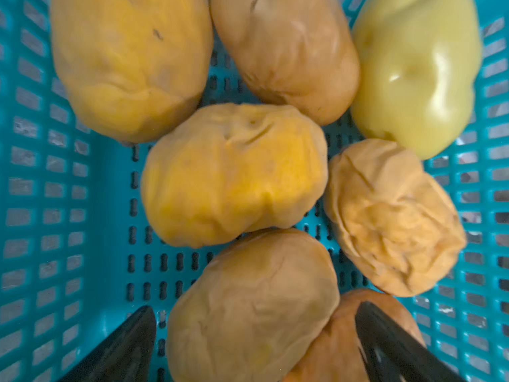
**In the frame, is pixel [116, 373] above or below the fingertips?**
below

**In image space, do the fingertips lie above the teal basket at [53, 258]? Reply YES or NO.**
NO

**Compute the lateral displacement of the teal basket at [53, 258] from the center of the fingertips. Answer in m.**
0.089 metres to the left

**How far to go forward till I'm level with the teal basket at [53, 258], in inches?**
~0.6 inches

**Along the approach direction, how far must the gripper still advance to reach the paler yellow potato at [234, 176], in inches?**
~0.4 inches

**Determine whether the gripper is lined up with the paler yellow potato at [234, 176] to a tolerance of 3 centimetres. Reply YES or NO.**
NO

